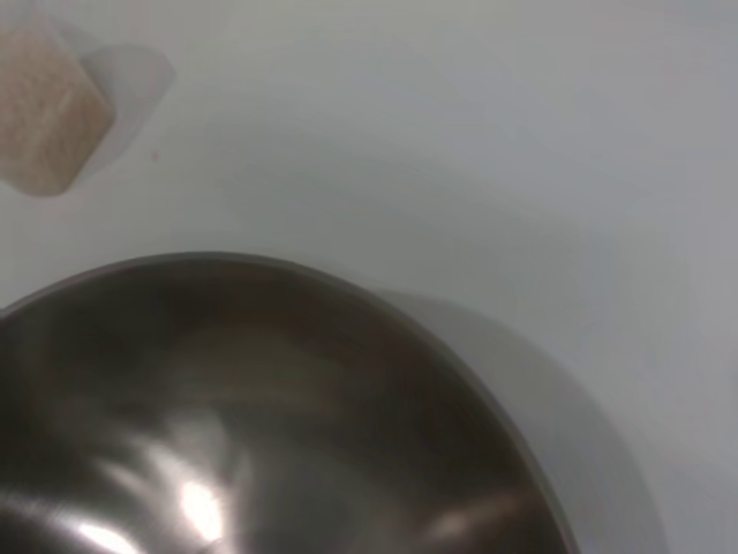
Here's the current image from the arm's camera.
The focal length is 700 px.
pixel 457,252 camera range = 0.279 m
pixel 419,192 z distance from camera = 0.291 m
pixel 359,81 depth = 0.315 m
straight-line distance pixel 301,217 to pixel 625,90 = 0.147 m
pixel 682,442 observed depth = 0.243 m
